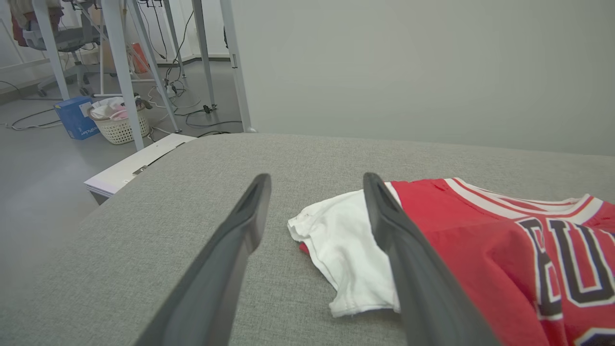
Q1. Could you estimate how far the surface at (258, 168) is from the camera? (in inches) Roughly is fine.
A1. 13

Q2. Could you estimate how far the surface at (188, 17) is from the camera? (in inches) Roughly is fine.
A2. 100

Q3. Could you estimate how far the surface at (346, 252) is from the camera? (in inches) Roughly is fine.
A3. 8

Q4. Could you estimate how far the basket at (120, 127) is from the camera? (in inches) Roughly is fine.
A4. 44

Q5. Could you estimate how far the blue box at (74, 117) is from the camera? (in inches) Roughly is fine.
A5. 47

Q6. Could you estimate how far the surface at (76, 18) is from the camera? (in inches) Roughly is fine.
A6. 67

